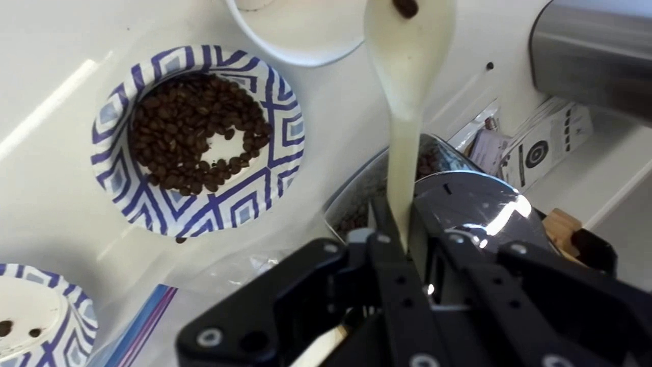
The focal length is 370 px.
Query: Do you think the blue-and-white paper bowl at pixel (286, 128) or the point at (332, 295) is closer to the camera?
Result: The nearer one is the point at (332, 295).
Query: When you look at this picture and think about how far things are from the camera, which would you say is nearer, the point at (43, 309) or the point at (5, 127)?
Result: Pretty sure it's the point at (5, 127).
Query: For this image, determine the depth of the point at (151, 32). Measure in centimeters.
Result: Depth: 25.1 cm.
